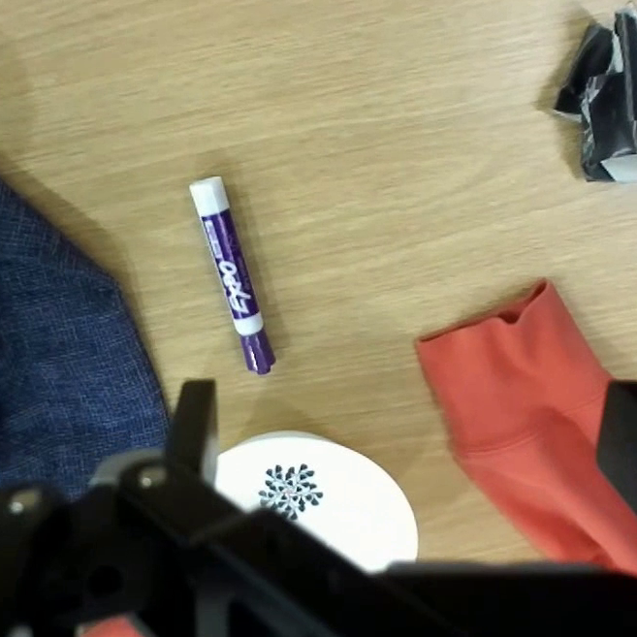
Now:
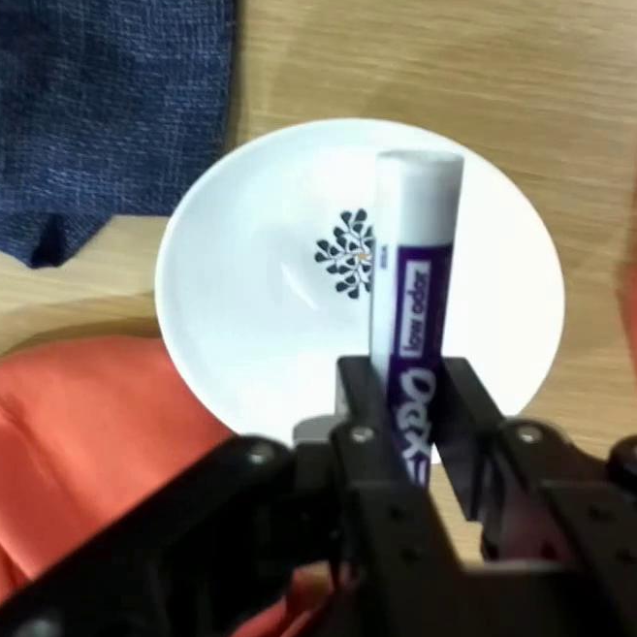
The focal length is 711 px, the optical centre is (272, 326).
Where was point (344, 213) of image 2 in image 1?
[268, 471]
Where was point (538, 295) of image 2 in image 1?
[391, 496]
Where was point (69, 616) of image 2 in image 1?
on the gripper
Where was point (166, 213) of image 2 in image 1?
hidden
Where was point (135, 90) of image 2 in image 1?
[111, 445]
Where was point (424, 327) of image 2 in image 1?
moved
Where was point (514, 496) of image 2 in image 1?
on the gripper
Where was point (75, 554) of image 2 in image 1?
on the gripper
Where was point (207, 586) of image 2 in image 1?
on the gripper
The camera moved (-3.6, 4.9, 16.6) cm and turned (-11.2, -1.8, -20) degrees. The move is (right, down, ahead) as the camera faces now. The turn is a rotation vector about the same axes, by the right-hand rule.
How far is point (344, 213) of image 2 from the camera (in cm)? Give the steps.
In image 1: (268, 471)
Lens distortion: small
With the camera's turn undone = (268, 471) rotated by (11.2, 1.8, 20) degrees = (265, 327)
Parallax in y = 327 - 213 = 114 px
Pixels from centre = 327 - 326 = 1 px
Depth = (focal length * move down - pixels from centre * move ahead) / parallax = (711 * 4.9 - 1 * 16.6) / 114 = (3483.9 - 16.6) / 114 = 3467.3 / 114 = 30.4 cm
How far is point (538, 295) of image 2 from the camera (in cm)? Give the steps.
In image 1: (391, 496)
Lens distortion: small
With the camera's turn undone = (391, 496) rotated by (11.2, 1.8, 20) degrees = (369, 390)
Parallax in x = 369 - 538 = -169 px
Pixels from centre = 369 - 272 = 97 px
Depth = (focal length * move right - pixels from centre * move ahead) / parallax = (711 * (-3.6) - 97 * 16.6) / (-169) = (-2559.6 - 1610.2) / (-169) = -4169.8 / (-169) = 24.7 cm
